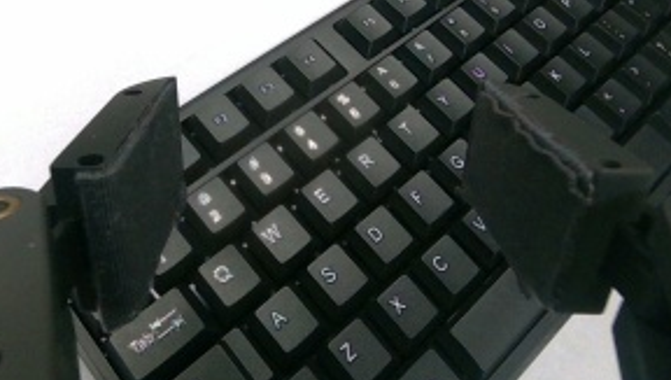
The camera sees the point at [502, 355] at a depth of 148 mm.
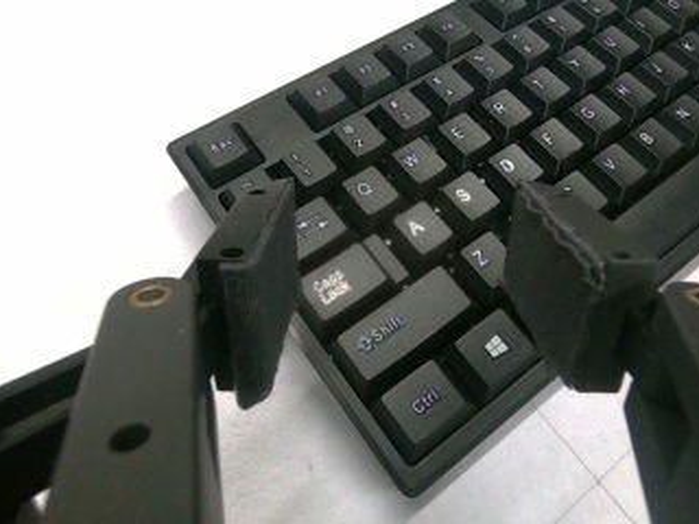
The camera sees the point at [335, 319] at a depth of 126 mm.
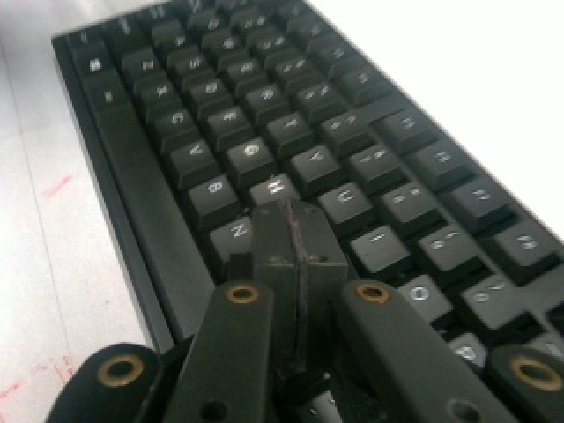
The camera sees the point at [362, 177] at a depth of 136 mm.
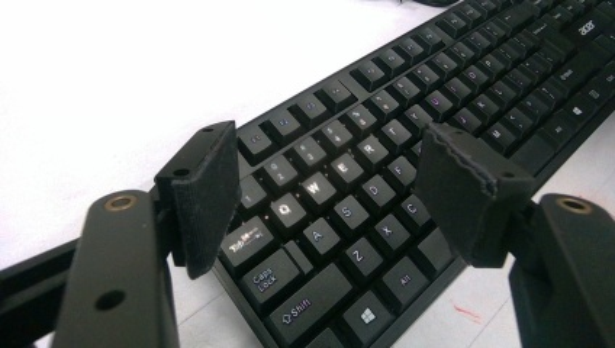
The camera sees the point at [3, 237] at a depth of 149 mm.
